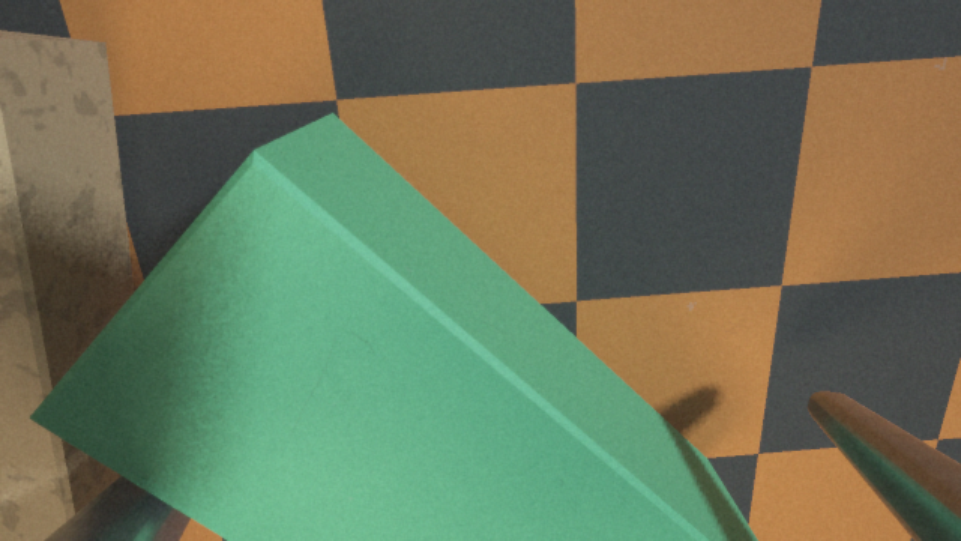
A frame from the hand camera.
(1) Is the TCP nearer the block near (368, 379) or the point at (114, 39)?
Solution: block near (368, 379)
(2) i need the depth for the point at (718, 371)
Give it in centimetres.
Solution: 10.6
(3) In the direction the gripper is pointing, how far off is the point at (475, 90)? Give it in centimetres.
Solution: 1.5
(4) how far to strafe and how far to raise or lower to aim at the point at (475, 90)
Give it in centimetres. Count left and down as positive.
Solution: +0.8, -4.7
